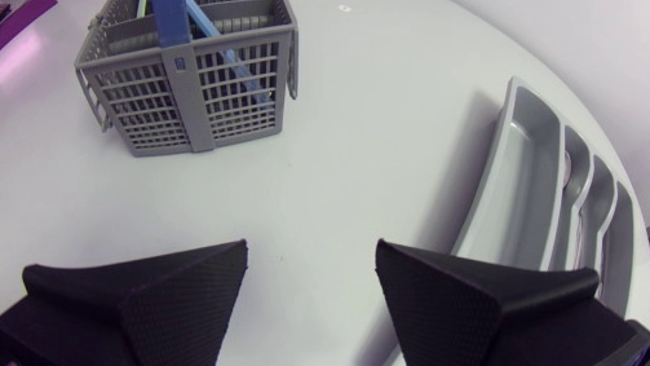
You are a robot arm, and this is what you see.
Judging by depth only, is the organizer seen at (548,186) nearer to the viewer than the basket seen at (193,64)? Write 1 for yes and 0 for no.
0
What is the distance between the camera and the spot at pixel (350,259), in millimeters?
223 mm.
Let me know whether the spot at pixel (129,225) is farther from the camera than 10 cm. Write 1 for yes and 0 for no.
1
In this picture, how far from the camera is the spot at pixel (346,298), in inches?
Depth: 8.2 in.
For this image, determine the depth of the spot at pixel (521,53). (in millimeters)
About 452 mm from the camera.
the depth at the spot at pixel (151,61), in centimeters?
Somewhere near 14.4 cm.
